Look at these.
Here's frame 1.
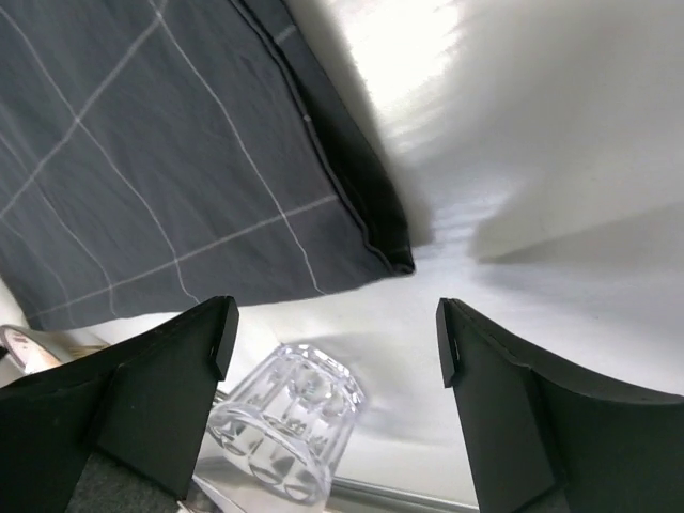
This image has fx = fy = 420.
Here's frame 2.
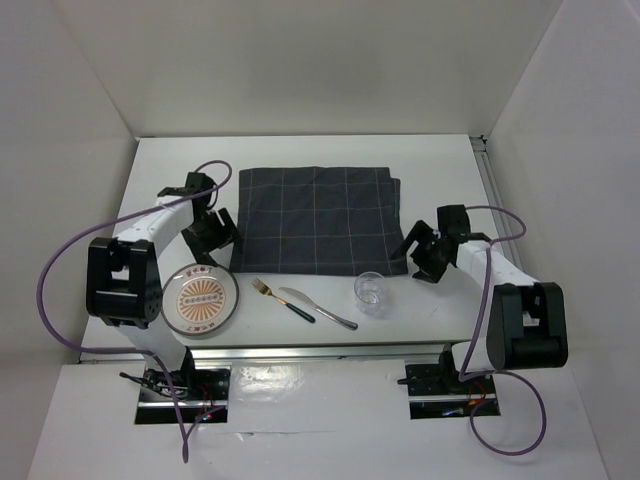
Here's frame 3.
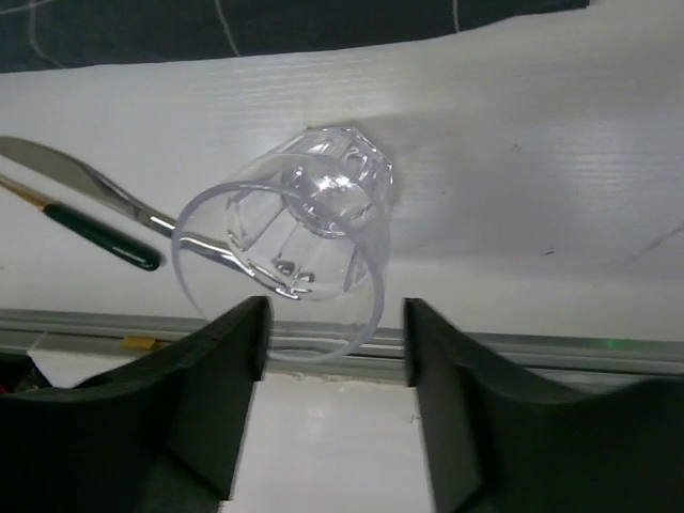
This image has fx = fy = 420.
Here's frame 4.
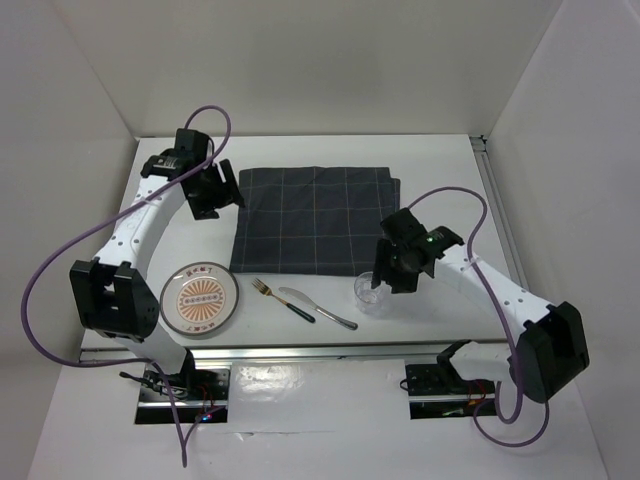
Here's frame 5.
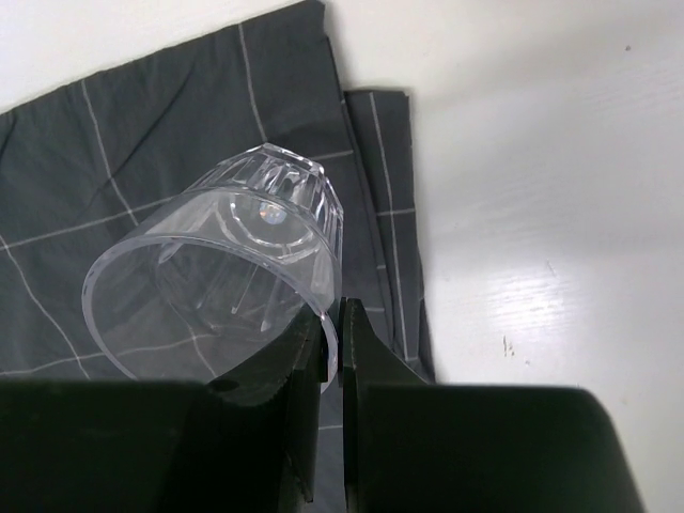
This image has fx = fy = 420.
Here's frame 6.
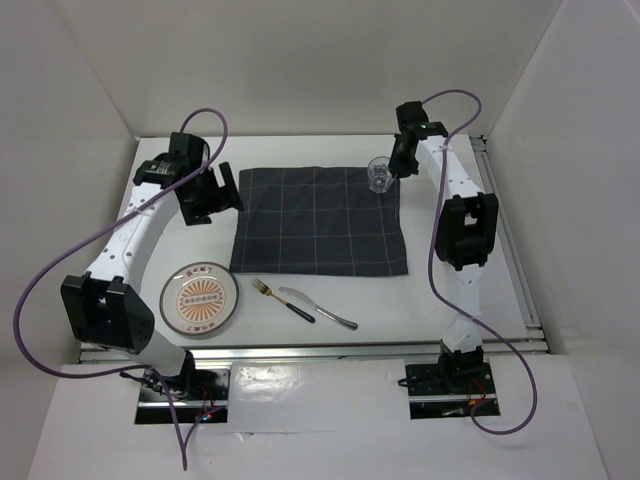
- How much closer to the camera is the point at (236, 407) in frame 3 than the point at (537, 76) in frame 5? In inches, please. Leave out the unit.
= 3
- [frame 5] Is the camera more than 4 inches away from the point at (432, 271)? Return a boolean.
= true
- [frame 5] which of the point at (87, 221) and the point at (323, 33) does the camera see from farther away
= point at (87, 221)
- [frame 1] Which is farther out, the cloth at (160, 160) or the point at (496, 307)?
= cloth at (160, 160)
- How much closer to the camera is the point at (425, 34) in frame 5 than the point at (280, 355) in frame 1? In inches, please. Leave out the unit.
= 2
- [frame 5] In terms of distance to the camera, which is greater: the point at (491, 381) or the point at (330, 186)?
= point at (491, 381)
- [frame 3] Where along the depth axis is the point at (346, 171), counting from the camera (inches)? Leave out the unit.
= 9
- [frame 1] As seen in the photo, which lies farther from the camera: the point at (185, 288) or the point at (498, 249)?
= point at (185, 288)
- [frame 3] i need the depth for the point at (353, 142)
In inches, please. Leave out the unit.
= 8
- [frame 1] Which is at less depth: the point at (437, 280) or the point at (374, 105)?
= point at (374, 105)
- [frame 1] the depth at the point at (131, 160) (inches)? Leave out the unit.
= 8
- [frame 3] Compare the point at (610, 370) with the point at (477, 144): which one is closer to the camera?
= point at (477, 144)
